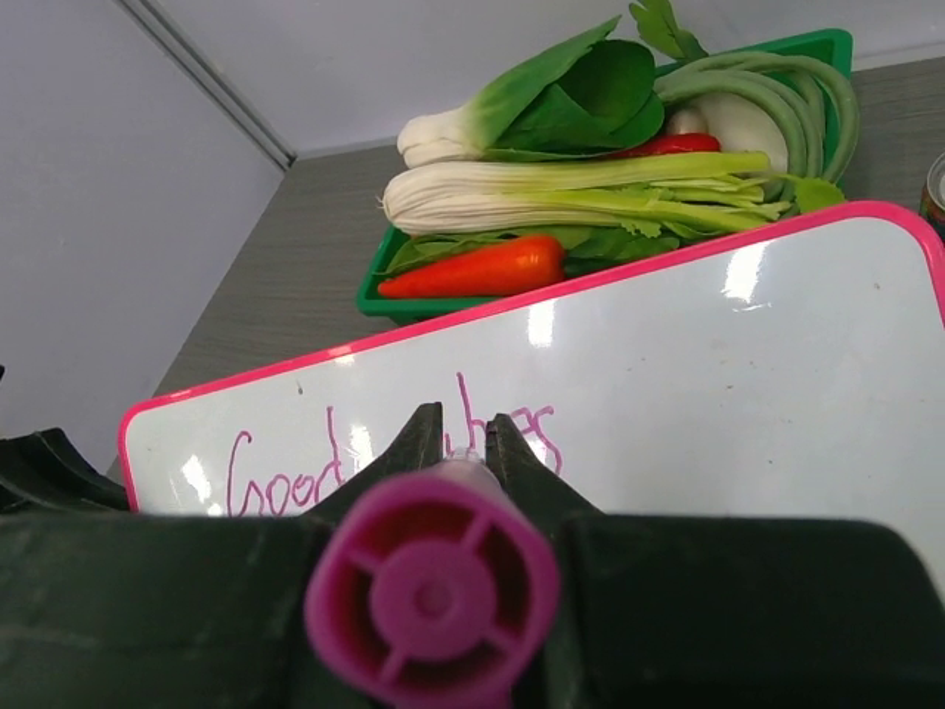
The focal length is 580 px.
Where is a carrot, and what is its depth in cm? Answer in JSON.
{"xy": [523, 265], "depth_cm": 41.0}
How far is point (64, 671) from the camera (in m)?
0.029
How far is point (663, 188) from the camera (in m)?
0.395
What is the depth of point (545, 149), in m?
0.404
